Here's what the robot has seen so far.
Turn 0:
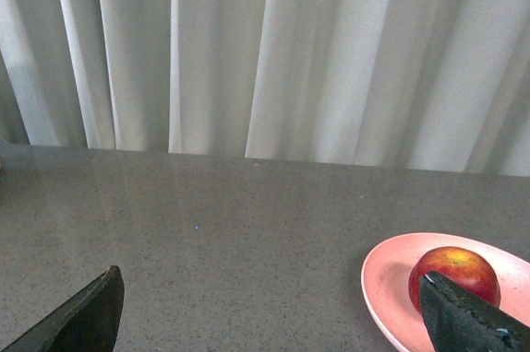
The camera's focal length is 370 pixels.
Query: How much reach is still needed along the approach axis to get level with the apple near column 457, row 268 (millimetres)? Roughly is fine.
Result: About 198 mm.
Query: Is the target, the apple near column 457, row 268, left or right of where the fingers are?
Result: Right.
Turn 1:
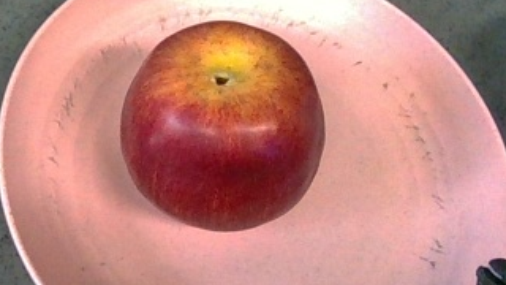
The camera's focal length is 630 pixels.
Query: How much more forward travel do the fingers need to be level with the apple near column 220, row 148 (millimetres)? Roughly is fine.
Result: About 108 mm.
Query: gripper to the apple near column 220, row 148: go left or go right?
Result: Right.
